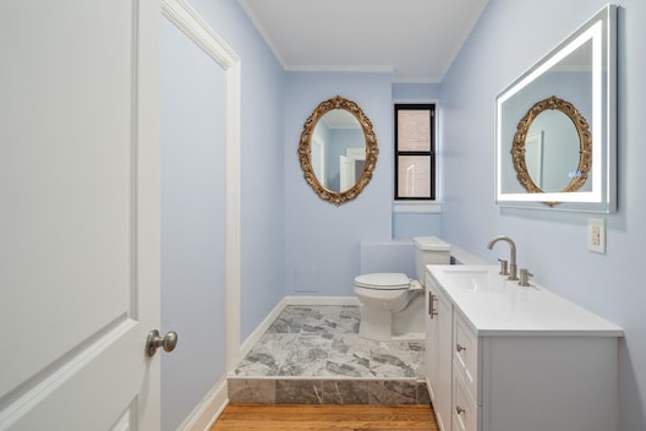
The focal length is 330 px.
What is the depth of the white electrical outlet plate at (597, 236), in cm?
107.9
